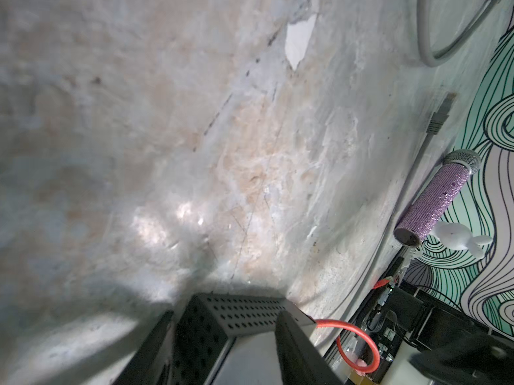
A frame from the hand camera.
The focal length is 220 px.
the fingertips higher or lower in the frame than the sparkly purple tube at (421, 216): lower
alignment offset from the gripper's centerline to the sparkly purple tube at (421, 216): right by 31.1 centimeters, then down by 9.8 centimeters
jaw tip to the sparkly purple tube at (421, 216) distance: 39.8 centimeters
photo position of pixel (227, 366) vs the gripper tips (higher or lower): lower
